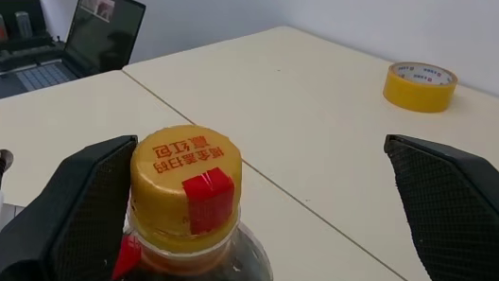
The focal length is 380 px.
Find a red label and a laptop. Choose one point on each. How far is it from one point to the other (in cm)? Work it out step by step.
Red label: at (208, 191), depth ~ 8.2 cm
Laptop: at (108, 19), depth ~ 88.2 cm
Gap across the image ~ 36.2 cm
Depth gap = 88.2 - 8.2 = 80.0 cm
Straight-line distance = sqrt(gap across the image**2 + depth gap**2) = sqrt(36.2**2 + 80.0**2) = 87.8 cm
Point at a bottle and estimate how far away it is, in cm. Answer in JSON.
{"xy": [194, 276], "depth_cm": 9.4}
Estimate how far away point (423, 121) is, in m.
0.47
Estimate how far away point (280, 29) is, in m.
0.80
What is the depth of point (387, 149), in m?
0.10
